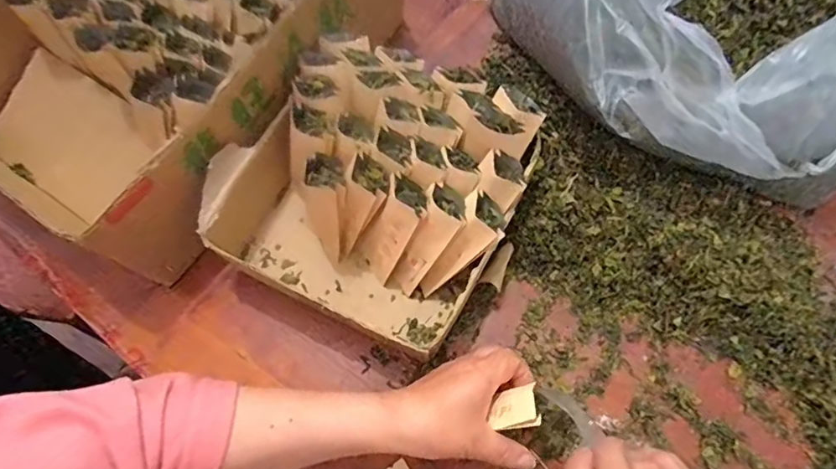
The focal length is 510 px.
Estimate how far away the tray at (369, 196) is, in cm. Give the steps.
Edges: (226, 146), (502, 283)
True span ≈ 27.8 cm
Span in pixels = √((502 - 226)² + (283 - 146)²) = 308 px
Depth = focal length · true span / span in pixels = 510 · 27.8 / 308 = 46.0 cm
